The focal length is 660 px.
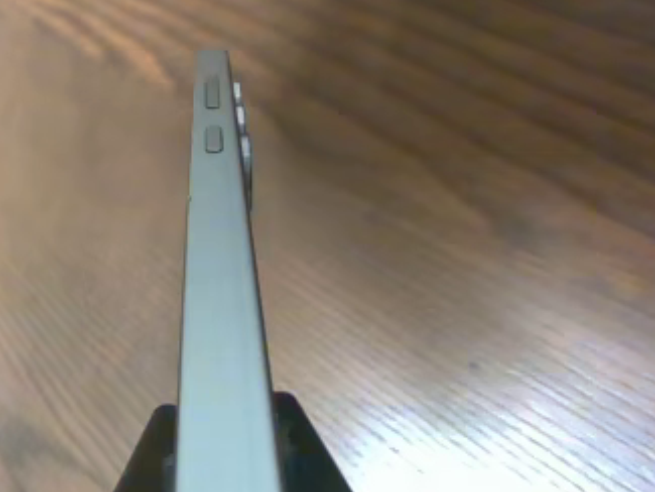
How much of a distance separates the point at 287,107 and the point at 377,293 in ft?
0.277

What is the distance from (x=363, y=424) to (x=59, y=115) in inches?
9.21

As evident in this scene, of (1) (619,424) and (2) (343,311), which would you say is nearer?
(1) (619,424)

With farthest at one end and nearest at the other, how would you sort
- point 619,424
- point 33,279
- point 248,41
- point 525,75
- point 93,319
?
1. point 33,279
2. point 93,319
3. point 248,41
4. point 525,75
5. point 619,424

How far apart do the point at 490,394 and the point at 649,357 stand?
0.146 feet

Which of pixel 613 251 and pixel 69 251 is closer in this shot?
pixel 613 251

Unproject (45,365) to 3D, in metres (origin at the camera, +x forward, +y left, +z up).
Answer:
(0.328, 0.149, -0.064)

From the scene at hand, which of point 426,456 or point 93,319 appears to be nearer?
point 426,456

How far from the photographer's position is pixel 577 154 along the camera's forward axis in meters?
0.212

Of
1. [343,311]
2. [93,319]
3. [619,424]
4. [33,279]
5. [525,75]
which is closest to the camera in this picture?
[619,424]

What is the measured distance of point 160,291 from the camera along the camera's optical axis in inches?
11.50

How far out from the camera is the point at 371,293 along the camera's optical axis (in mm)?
241

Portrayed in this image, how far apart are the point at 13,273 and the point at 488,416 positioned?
10.50 inches

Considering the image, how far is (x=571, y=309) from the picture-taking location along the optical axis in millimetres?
209

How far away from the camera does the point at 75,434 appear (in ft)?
1.022

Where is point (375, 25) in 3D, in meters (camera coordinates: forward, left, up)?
(0.249, -0.017, 0.083)

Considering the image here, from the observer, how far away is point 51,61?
0.351 meters

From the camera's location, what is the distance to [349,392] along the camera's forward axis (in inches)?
9.51

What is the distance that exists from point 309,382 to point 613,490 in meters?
0.100

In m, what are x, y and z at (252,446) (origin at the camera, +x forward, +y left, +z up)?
(0.068, 0.008, -0.021)

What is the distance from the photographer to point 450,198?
230mm

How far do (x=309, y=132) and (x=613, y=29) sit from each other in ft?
0.347

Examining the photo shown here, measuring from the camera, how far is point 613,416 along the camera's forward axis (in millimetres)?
202
